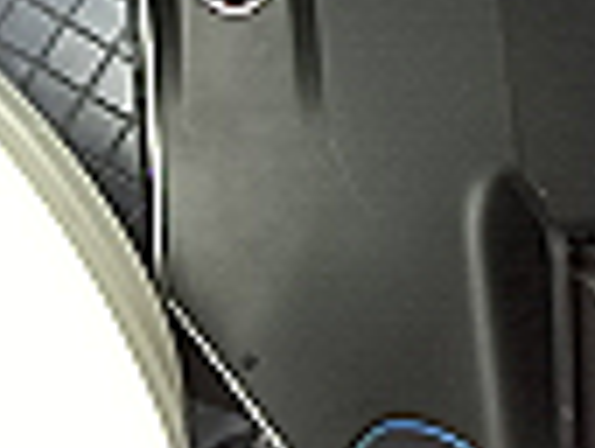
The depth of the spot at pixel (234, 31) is 38.9 cm.
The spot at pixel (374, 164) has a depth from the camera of 39.8 cm.
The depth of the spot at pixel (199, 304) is 38.2 cm.
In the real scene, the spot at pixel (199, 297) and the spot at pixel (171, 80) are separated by 13.2 cm, point to point.
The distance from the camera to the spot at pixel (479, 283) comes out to 39.8 cm.
